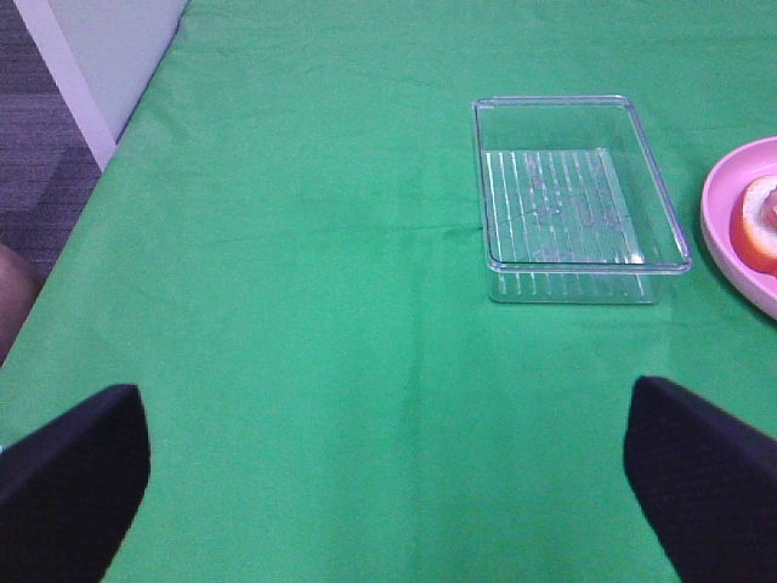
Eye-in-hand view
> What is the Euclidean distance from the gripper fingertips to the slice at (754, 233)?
about 428 mm
